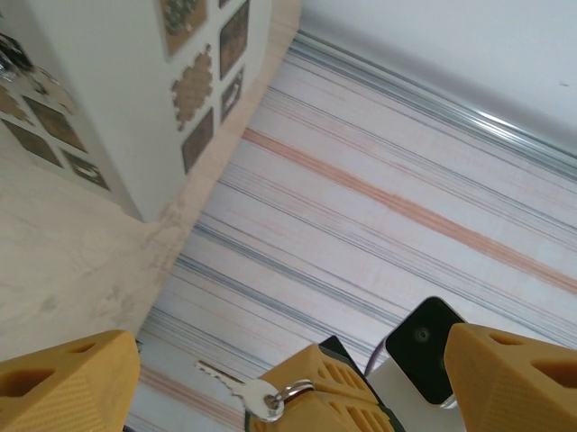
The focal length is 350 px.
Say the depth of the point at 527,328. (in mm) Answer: 716 mm.
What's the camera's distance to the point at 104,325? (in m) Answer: 0.456 m.
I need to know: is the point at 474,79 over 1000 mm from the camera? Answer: No.
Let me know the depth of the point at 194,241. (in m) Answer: 0.715 m.
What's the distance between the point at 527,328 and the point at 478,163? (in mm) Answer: 360 mm.
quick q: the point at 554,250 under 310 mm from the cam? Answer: No.
